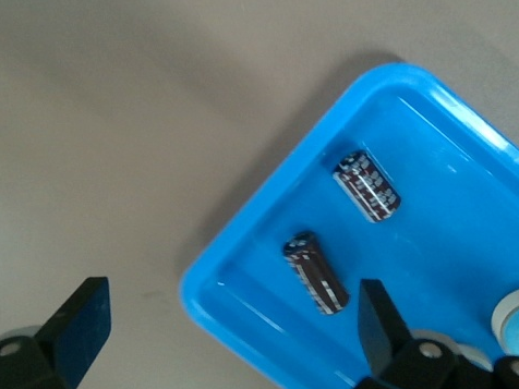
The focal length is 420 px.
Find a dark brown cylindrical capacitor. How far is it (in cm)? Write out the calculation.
Position in the image: (304, 254)
Edges: (295, 237), (337, 312)
Size in the image = sqrt((337 - 295)^2 + (312 - 237)^2) = 86 px
Real size: about 6.6 cm
Depth = focal length * real size / size in the image = 420 * 6.6 / 86 = 32.2 cm
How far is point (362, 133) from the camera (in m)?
0.313
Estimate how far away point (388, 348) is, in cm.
11.5
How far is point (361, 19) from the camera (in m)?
0.295
